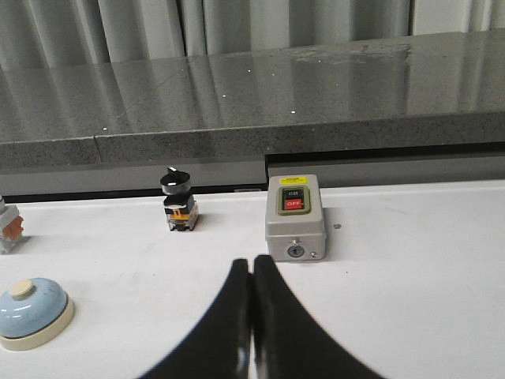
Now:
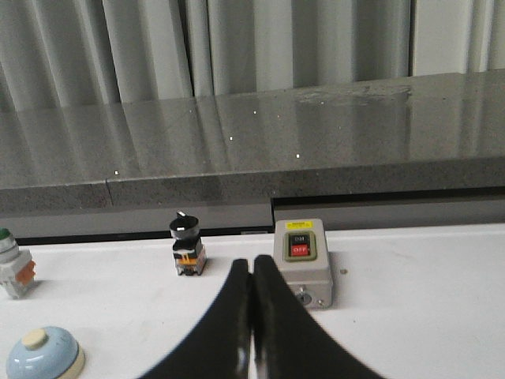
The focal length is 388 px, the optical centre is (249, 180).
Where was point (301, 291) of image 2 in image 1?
[293, 244]
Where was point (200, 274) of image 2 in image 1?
[192, 229]
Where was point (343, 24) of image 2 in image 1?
out of view
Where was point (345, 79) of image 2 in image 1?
[343, 38]
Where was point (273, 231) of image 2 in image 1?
[267, 188]
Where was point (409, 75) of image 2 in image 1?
[409, 34]
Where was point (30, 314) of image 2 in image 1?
[19, 268]
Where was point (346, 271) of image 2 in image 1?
[339, 225]
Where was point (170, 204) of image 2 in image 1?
[160, 160]
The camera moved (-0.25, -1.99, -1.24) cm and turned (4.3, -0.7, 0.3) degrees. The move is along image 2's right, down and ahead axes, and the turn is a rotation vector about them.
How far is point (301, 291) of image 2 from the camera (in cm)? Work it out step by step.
Match in image 1: (293, 244)
Lens distortion: small
Without the rotation = (293, 244) rotated by (-4.3, 0.7, -0.3) degrees = (299, 274)
Shift in y = 274 - 291 = -17 px
Pixels from centre = 274 - 180 = 94 px
Depth = (focal length * move down - pixels from centre * move ahead) / shift = (388 * (-1.99) - 94 * (-1.24)) / (-17) = (-772.12 - (-116.56)) / (-17) = -655.56 / (-17) = 38.6 cm
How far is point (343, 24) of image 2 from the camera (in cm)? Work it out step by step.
Match in image 1: out of view, so can't triangulate
Depth ~ 101.0 cm
